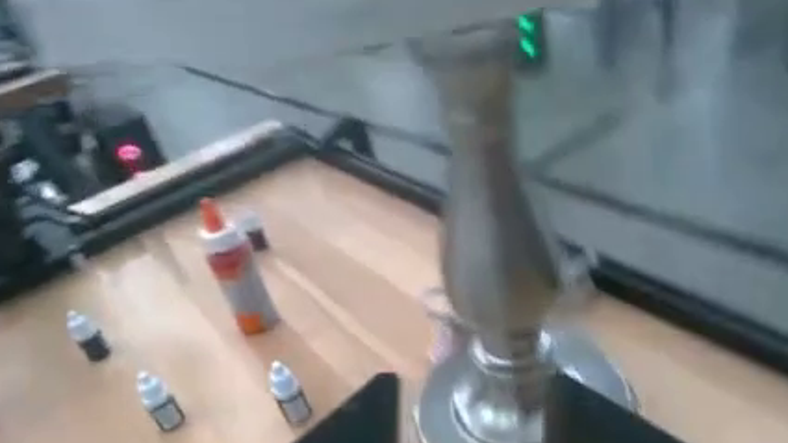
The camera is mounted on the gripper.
how much to nudge the hand left or right for the tiny bottle at (160, 405)
A) 19.9 cm to the right B) 19.9 cm to the left

B

What is the depth gap between the gripper fingertips and the tiny bottle at (160, 405), along the approach direction only?
A) 28.2 cm B) 18.6 cm C) 42.8 cm

A

